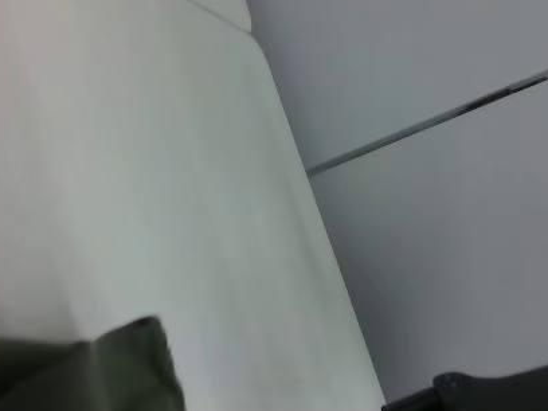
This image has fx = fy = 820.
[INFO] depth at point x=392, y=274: 80.6 centimeters.
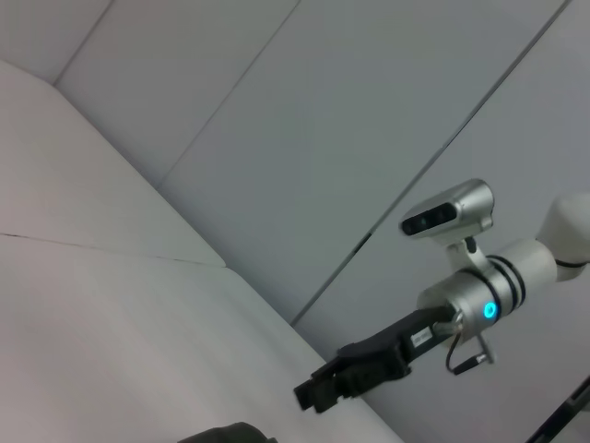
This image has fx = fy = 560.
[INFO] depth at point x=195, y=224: 104.5 centimeters.
